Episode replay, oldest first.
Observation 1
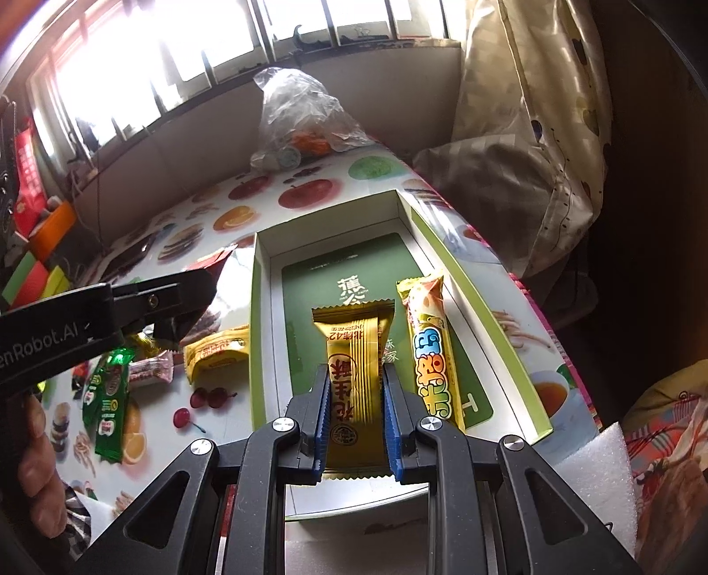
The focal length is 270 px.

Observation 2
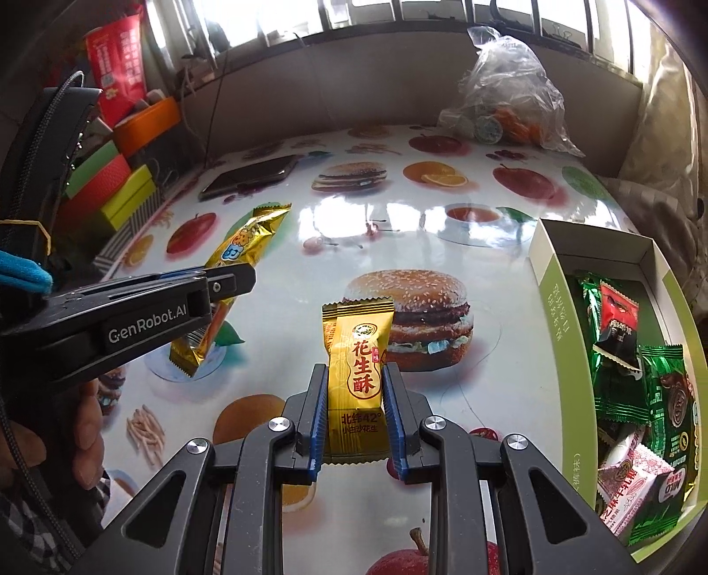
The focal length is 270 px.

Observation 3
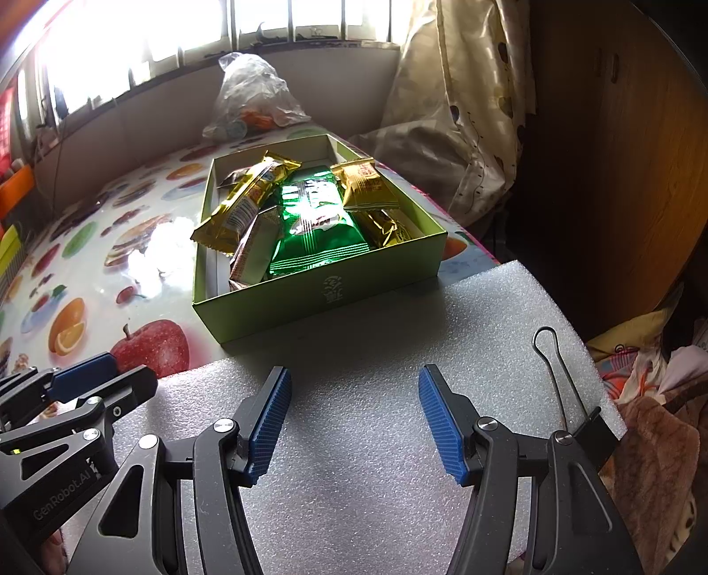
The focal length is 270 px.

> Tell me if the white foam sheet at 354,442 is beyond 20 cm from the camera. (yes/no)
No
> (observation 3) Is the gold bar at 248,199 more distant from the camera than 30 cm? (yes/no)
No
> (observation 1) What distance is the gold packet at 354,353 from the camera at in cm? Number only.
11.0
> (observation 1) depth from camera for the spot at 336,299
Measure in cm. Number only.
22.1
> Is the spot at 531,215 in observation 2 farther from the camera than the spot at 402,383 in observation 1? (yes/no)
Yes
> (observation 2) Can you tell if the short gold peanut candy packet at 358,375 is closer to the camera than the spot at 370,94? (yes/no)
Yes
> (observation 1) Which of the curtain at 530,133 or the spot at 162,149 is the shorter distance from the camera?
curtain at 530,133
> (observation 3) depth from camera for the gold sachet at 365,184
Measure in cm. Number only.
17.4
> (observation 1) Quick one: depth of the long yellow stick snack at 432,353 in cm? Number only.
14.7
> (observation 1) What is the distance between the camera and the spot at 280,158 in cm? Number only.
44.1
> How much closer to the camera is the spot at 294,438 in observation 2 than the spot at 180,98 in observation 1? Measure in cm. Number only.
32.8
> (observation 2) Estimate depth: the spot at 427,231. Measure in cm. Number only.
22.8
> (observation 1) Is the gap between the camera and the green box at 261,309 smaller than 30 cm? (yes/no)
Yes
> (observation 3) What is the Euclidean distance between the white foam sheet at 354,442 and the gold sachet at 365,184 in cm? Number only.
15.7
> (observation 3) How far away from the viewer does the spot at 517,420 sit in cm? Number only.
10.6
